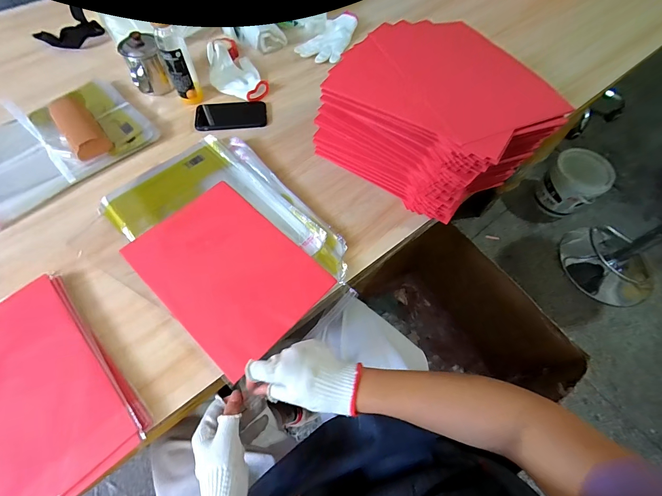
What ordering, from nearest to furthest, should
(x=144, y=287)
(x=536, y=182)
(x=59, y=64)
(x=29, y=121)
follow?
(x=144, y=287), (x=29, y=121), (x=59, y=64), (x=536, y=182)

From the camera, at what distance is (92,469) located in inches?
14.90

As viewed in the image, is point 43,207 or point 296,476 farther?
point 43,207

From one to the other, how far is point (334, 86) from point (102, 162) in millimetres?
462

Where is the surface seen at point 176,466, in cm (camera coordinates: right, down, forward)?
(-23.2, 32.7, 48.2)

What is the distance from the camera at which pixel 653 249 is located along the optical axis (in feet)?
4.43

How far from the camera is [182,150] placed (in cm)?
62.9

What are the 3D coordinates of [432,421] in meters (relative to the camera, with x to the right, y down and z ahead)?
(0.116, 0.199, 0.369)

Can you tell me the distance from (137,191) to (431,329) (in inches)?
42.73

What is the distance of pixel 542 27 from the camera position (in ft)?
3.07

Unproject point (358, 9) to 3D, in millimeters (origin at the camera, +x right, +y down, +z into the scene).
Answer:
(75, -640, 863)

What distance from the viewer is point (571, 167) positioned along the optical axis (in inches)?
51.53

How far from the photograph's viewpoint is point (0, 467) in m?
0.38

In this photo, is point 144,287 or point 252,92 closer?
point 144,287

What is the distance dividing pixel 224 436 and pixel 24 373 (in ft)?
0.99

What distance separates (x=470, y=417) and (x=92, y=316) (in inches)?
20.92

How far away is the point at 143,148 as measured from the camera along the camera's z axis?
63.2 cm

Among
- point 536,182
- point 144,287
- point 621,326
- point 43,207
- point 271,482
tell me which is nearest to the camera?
point 271,482

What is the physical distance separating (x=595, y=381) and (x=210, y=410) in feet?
4.65

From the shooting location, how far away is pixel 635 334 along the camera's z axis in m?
1.24

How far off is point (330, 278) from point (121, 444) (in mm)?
341

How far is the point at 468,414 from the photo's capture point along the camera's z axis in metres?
0.35
